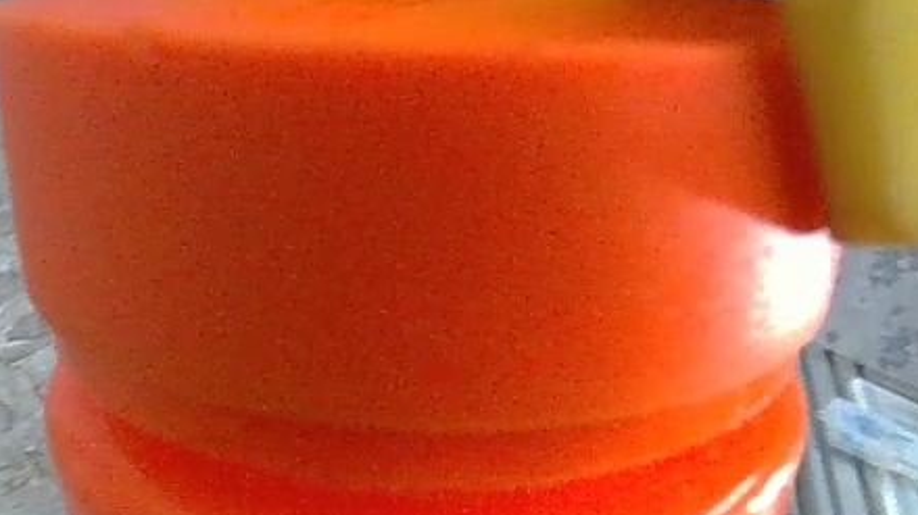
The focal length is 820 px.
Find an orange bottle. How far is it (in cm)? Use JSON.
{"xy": [430, 282], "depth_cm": 3.9}
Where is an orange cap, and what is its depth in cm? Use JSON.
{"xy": [464, 209], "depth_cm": 3.7}
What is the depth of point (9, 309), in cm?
45.2
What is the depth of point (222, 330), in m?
0.043
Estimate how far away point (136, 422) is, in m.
0.049
